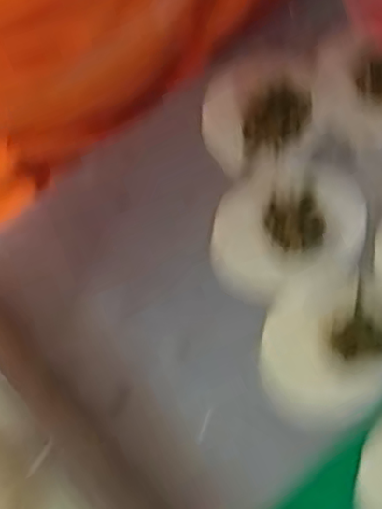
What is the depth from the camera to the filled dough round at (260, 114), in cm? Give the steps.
Edges: (239, 58), (239, 176)
Real span parallel to the image plane ≈ 8.4 cm
Apparent span = 176 − 58 = 118 px
Focal length ≈ 630 px
Depth = focal length × real span / apparent span = 630 × 8.4 / 118 = 44.8 cm
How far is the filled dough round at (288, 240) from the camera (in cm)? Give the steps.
Edges: (212, 231), (366, 231)
Real span parallel to the image plane ≈ 10.7 cm
Apparent span = 366 − 212 = 154 px
Depth = focal length × real span / apparent span = 630 × 10.7 / 154 = 43.8 cm
